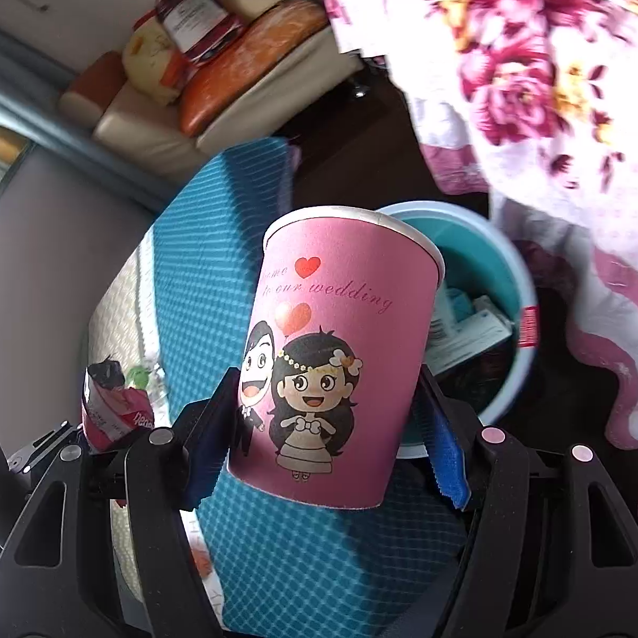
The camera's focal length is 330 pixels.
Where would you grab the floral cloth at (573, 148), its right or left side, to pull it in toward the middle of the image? Left
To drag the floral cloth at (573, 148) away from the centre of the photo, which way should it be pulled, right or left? Right
